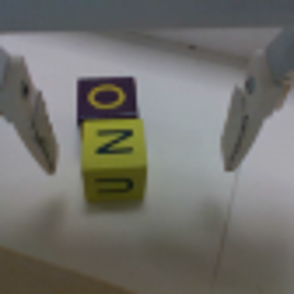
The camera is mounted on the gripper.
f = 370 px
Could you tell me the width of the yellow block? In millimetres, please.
about 32 millimetres
